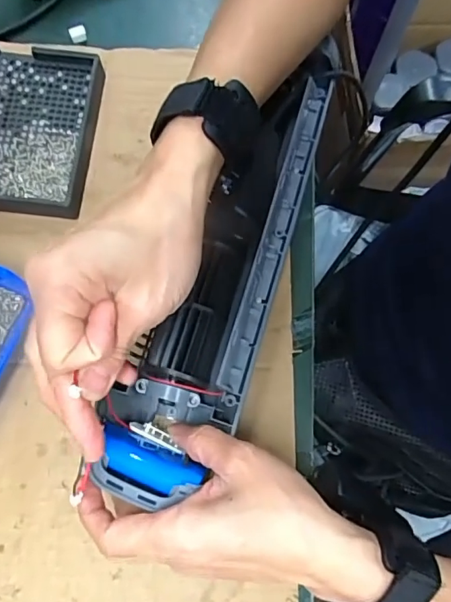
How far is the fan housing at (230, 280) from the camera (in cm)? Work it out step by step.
Endpoints: (337, 47), (101, 490)
Actual span ≈ 32.1 cm
Apparent span = √((337 - 101)² + (490 - 47)²) = 502 px
Focal length ≈ 490 px
Depth = focal length · actual span / apparent span = 490 · 32.1 / 502 = 31.3 cm
